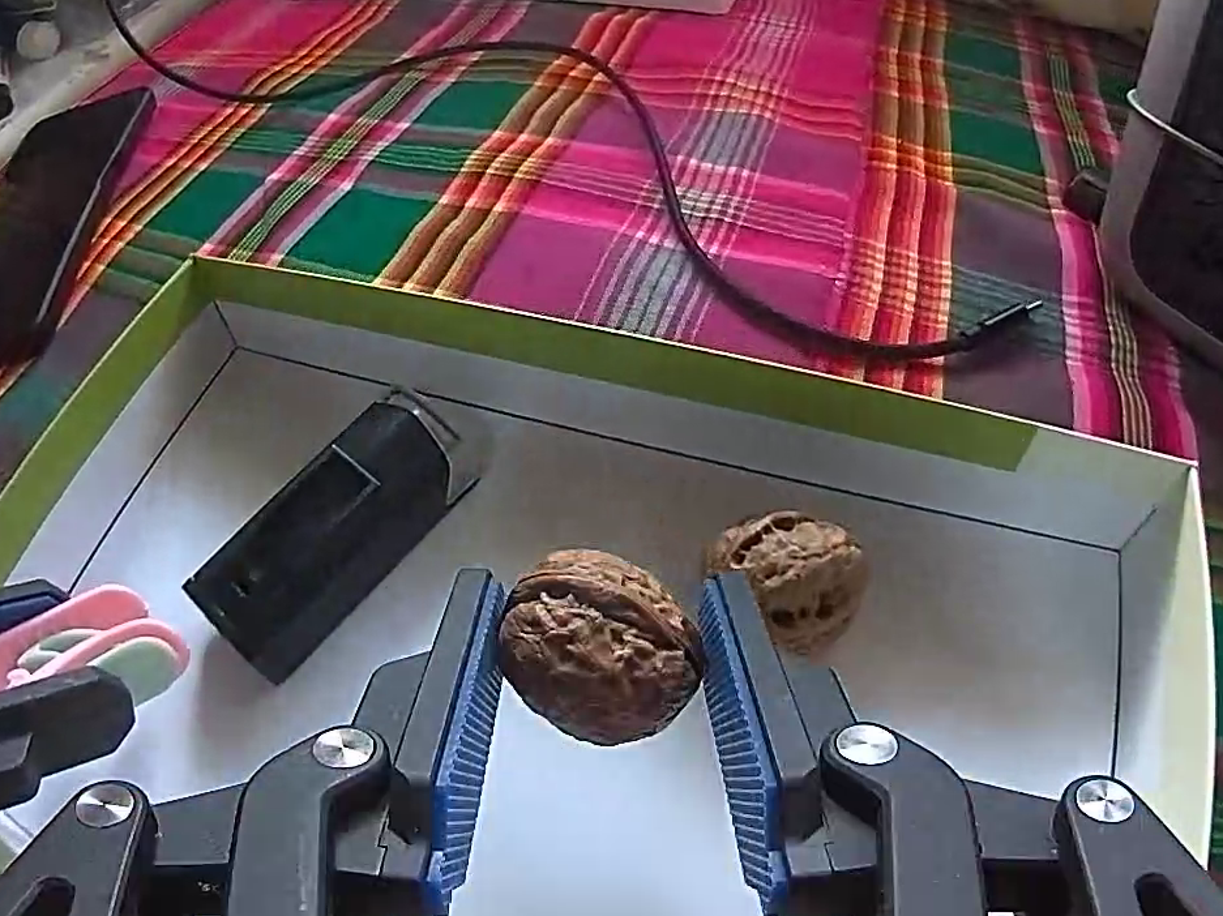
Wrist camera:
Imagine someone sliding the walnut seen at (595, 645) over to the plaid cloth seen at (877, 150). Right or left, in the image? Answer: right
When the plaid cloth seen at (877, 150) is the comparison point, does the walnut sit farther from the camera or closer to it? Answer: closer
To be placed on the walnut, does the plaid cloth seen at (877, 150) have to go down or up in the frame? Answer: down
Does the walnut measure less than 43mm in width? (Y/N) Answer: Y.
